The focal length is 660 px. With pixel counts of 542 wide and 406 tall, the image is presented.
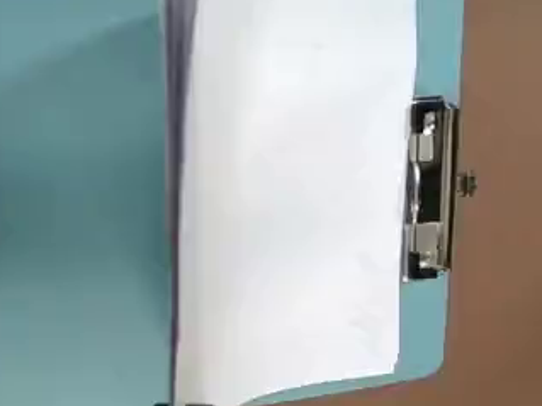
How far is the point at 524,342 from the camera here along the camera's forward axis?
1.332ft

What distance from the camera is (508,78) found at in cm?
36.3

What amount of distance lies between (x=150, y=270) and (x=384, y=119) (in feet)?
0.460

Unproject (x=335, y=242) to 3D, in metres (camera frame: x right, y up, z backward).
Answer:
(0.033, -0.020, -0.346)

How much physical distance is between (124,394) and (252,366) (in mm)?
68

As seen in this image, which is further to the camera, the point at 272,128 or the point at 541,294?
the point at 541,294

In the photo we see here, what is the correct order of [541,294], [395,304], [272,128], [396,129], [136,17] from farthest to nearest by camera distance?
[541,294], [395,304], [396,129], [272,128], [136,17]

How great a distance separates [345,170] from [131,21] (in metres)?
0.127

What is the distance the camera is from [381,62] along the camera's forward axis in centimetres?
33.4

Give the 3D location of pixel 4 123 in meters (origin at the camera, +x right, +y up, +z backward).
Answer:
(-0.119, 0.036, -0.288)

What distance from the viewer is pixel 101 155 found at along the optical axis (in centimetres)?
30.4

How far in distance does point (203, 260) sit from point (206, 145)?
0.057 metres

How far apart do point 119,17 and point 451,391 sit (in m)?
0.282

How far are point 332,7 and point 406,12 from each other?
0.040 meters

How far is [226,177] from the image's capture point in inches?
12.56

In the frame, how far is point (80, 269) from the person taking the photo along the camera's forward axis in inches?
12.30

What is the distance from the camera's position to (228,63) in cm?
30.8

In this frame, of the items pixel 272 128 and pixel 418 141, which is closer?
pixel 272 128

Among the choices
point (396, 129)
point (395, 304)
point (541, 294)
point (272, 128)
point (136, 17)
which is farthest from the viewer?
point (541, 294)

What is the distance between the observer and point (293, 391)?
0.363 meters

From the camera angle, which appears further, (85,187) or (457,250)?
(457,250)

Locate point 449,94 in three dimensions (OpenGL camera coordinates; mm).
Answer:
(92, 56, -351)

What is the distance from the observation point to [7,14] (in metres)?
0.279
